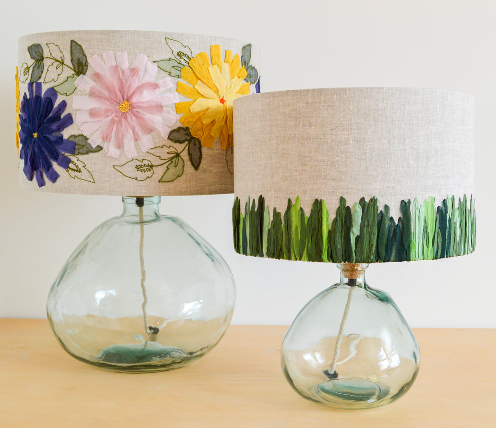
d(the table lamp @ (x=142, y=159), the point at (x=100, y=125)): 0.09 metres
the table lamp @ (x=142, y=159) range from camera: 1.37 metres
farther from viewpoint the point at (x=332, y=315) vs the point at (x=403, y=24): the point at (x=403, y=24)
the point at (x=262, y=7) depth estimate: 1.79 metres
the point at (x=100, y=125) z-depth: 1.37 metres
